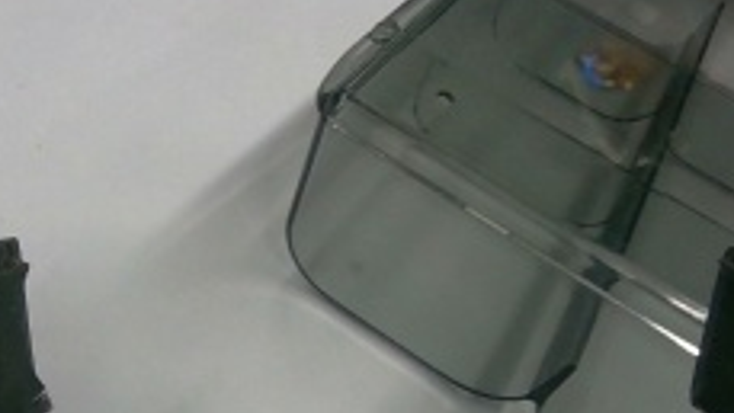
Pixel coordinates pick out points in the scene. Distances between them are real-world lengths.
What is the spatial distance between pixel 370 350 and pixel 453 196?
44 mm

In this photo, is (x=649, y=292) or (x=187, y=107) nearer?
(x=649, y=292)

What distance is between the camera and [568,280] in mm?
117

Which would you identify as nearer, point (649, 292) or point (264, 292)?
point (649, 292)

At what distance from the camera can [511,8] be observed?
25.6cm

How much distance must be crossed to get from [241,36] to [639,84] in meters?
0.14

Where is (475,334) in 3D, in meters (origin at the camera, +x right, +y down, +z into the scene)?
(0.021, 0.025, 0.135)

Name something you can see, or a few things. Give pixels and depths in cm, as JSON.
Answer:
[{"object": "box", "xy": [617, 152], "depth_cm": 21.8}]

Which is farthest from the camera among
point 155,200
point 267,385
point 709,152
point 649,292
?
point 709,152

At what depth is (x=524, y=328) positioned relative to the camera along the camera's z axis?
0.13 meters

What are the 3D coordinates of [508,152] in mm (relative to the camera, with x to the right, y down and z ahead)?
(39, -15, 202)

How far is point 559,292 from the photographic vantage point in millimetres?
119

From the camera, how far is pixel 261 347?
138mm

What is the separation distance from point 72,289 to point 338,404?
5.8cm

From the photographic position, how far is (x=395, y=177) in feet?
0.41

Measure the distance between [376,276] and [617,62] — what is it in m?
0.15

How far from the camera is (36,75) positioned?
16.9 cm

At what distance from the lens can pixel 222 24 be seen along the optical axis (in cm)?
20.5
